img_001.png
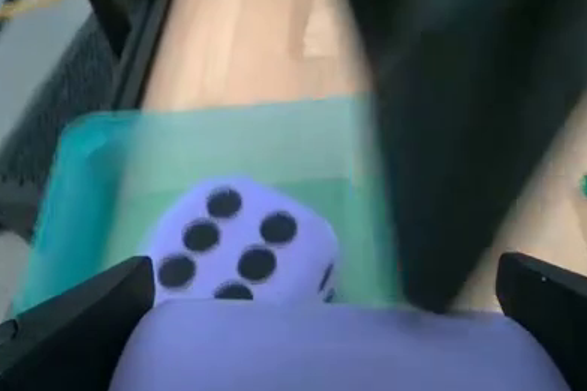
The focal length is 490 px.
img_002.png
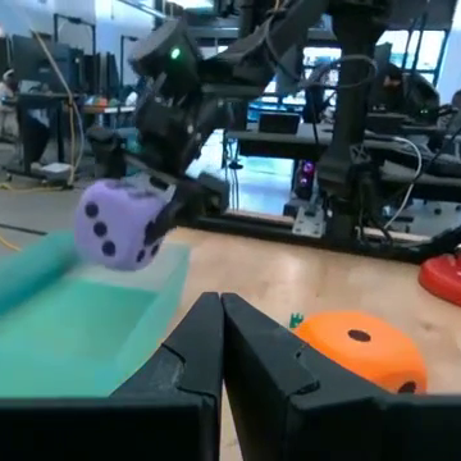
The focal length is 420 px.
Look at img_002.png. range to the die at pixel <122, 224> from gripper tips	33 centimeters
